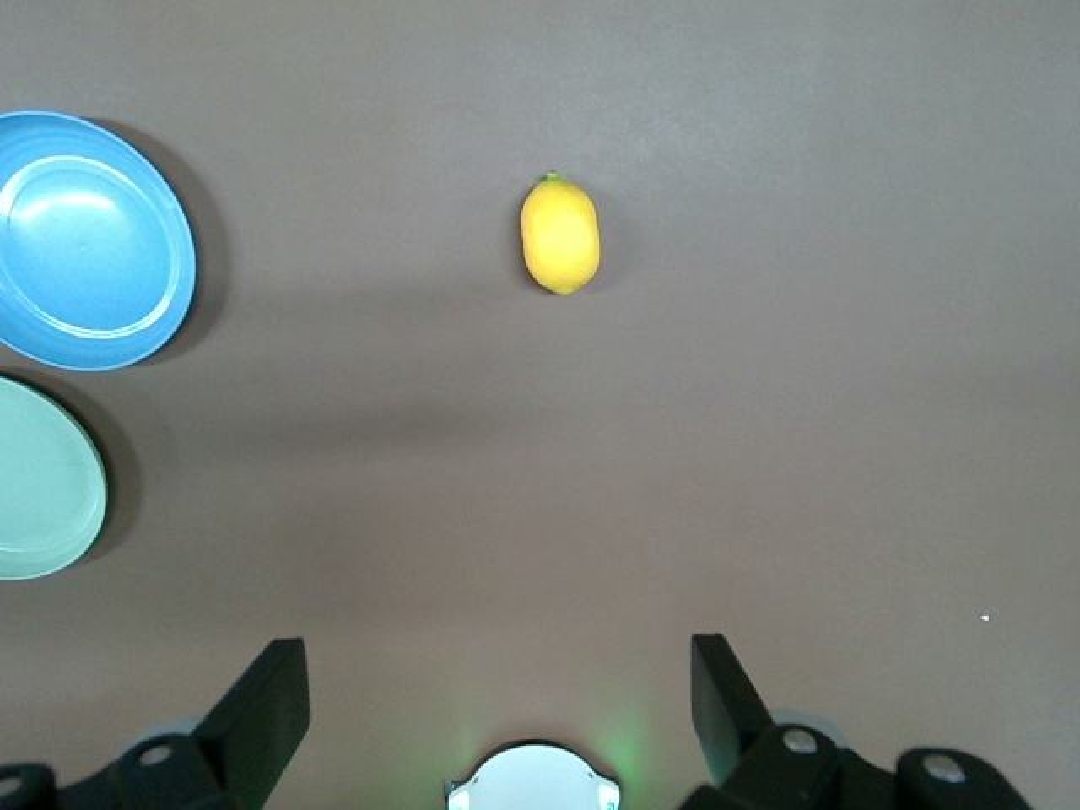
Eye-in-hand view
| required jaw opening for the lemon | 6.0cm |
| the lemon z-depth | 48.4cm |
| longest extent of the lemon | 8.7cm |
